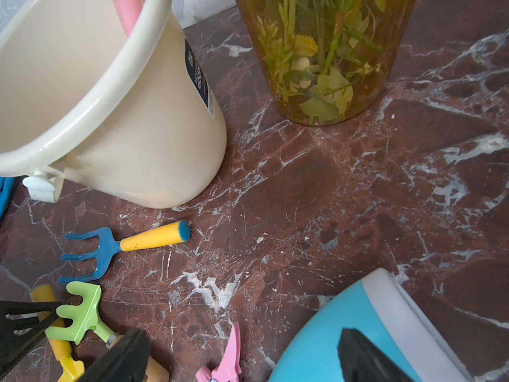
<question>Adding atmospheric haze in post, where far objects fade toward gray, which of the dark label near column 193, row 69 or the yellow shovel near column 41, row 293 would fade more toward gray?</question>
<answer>the yellow shovel</answer>
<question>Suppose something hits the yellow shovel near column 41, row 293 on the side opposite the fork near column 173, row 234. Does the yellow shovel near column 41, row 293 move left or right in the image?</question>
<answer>right</answer>
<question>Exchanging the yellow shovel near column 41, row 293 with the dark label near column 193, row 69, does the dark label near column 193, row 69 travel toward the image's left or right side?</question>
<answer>left</answer>
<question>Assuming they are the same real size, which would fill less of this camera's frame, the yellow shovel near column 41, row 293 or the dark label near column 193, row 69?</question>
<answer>the yellow shovel</answer>
